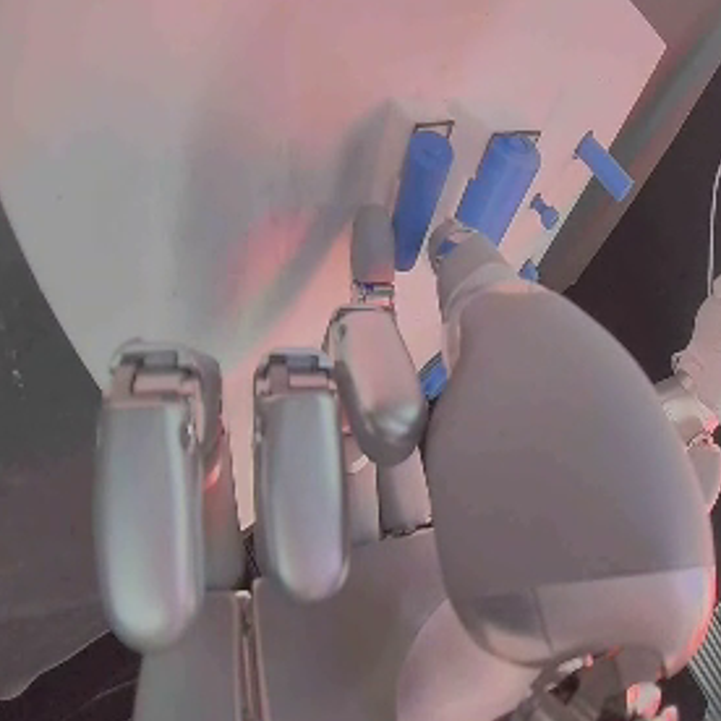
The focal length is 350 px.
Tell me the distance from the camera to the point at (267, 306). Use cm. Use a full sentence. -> The z-distance from the camera to the point at (267, 306) is 14.0 cm.
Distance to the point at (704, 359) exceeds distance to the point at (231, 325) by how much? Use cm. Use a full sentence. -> Behind the point at (231, 325), at a greater camera distance, sits the point at (704, 359), by 8.8 cm.
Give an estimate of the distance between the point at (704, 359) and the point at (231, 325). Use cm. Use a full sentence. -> The distance of the point at (704, 359) from the point at (231, 325) is about 37.4 cm.
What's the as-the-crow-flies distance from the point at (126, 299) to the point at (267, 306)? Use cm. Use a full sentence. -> The real-world distance between the point at (126, 299) and the point at (267, 306) is approximately 5.6 cm.
